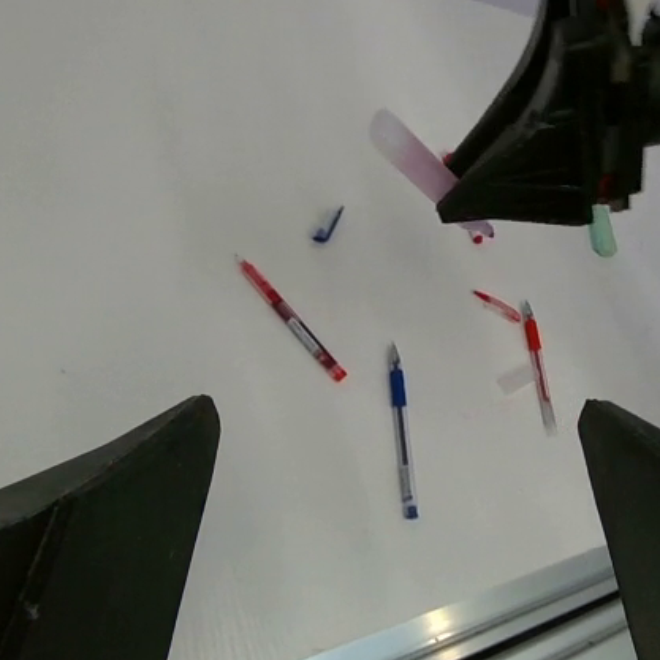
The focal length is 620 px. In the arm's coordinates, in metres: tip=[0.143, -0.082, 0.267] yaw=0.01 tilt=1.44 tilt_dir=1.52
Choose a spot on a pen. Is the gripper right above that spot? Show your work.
Pen: pixel (254, 276)
Spot straight below the gripper: (198, 589)
Offset right in the picture ≈ -0.002 m
Offset up in the picture ≈ 0.219 m
Picture right, in the arm's axes = (cos(yaw), sin(yaw)) = (cos(0.01), sin(0.01)) = (1.000, 0.010)
Picture up, in the arm's axes = (-sin(yaw), cos(yaw)) = (-0.010, 1.000)
Move = offset right × picture right + offset up × picture up = -0.002 × (1.000, 0.010) + 0.219 × (-0.010, 1.000) = (-0.004, 0.219) m
New position = tip + move = (0.143, -0.082) + (-0.004, 0.219) = (0.139, 0.137) m
Length of the move = √((-0.004)² + 0.219²) = 0.219 m
Lined up (within 0.02 m)? 0.219 ≥ 0.02, so no
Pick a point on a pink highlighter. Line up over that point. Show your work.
Pink highlighter: pixel (394, 141)
Spot straight below the gripper: (198, 589)
Offset right in the picture ≈ 0.023 m
Offset up in the picture ≈ 0.178 m
Picture right, in the arm's axes = (cos(yaw), sin(yaw)) = (cos(0.01), sin(0.01)) = (1.000, 0.010)
Picture up, in the arm's axes = (-sin(yaw), cos(yaw)) = (-0.010, 1.000)
Move = offset right × picture right + offset up × picture up = 0.023 × (1.000, 0.010) + 0.178 × (-0.010, 1.000) = (0.021, 0.178) m
New position = tip + move = (0.143, -0.082) + (0.021, 0.178) = (0.164, 0.096) m
Length of the move = √(0.021² + 0.178²) = 0.179 m
Lined up already (within 0.02 m)? 0.179 ≥ 0.02, so no
